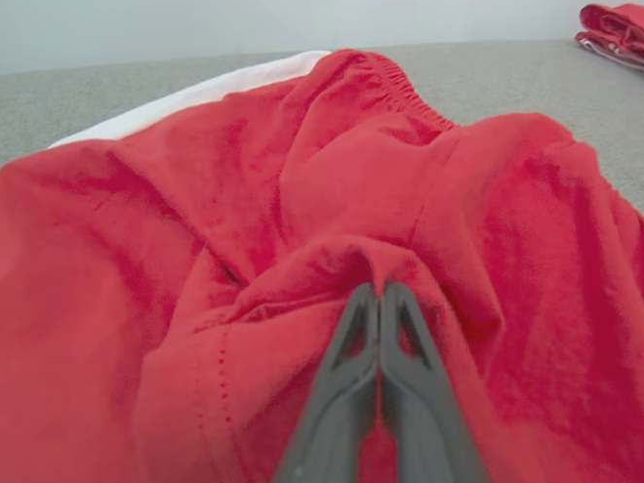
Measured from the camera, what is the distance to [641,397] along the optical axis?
140 millimetres

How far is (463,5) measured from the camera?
54.6 centimetres

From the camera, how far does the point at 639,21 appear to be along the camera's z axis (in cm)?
36.9

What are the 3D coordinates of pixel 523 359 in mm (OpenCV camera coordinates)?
(65, 38, 148)

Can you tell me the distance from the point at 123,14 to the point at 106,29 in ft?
0.066

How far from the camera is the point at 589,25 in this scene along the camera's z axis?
41.2 centimetres

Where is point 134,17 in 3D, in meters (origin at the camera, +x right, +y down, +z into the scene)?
(-0.165, -0.198, 0.440)

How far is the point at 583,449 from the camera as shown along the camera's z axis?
0.141m

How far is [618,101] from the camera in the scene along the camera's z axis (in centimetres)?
36.5

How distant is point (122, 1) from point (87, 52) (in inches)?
2.19

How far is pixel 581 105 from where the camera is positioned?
35.5cm

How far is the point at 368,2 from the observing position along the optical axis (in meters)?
0.506

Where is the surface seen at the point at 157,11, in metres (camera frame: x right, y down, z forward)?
(-0.146, -0.206, 0.445)

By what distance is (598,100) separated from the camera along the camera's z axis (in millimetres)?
365
